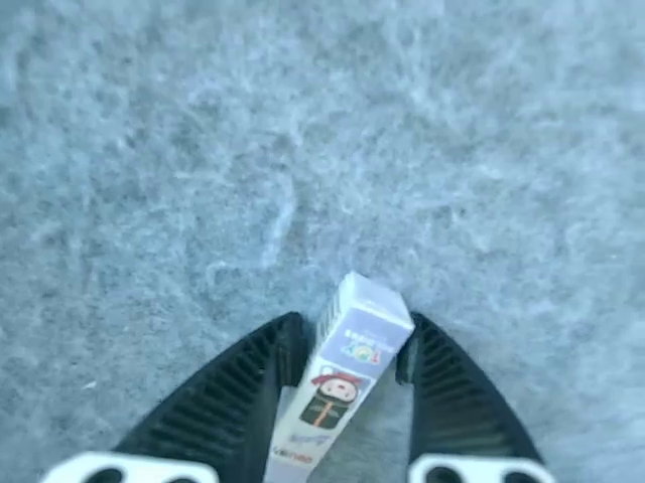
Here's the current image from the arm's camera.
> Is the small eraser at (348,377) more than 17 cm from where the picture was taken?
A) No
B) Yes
A)
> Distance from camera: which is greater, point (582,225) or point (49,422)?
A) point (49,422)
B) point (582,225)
A)
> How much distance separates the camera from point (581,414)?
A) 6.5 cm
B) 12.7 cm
B)
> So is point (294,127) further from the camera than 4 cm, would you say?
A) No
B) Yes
B)
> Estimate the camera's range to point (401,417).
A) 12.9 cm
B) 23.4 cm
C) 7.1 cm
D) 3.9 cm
A)
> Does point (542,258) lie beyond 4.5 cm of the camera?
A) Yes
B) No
A)
